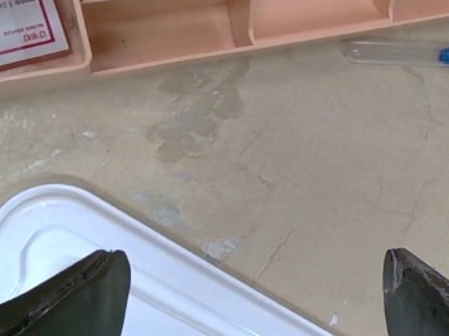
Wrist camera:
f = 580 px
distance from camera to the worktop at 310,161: 34 cm
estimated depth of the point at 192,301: 32 cm
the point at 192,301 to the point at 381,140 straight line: 15 cm
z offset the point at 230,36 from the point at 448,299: 22 cm
